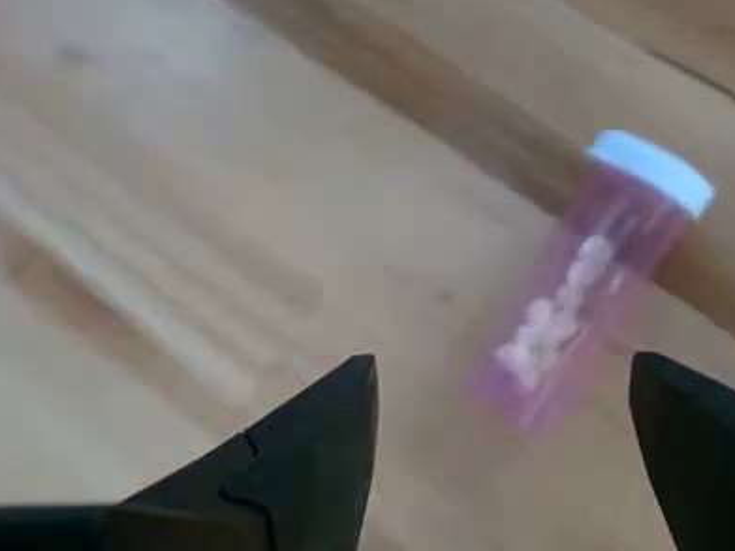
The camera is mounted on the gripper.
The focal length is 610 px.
Q1. How much further away from here is point (279, 138) than the pink medicine bottle located at (579, 286) (mm)? No need to be exact. Use a full sentence.
A1. How much farther point (279, 138) is than the pink medicine bottle located at (579, 286) from the camera: 29 mm.

Q2. How far back from the lens is point (525, 14) (mm)? No need to be exact. Use a full sentence.
A2. The camera is separated from point (525, 14) by 146 mm.

Q3. Report the depth value at point (194, 19). Measure in mm. No need to be exact. Use a full sentence.
A3. The photo places point (194, 19) at a depth of 178 mm.

Q4. how far is point (576, 501) from the pink medicine bottle located at (579, 286) in real life
Measure in mm. No need to be exact. Use a full sentence.
A4. Measured point to point, the pink medicine bottle located at (579, 286) and point (576, 501) are 51 mm apart.

Q5. Work out whether point (297, 521) or point (198, 422) is the more distant one. Use a full sentence.
A5. In this photo, of point (297, 521) and point (198, 422), the more distant one is point (198, 422).

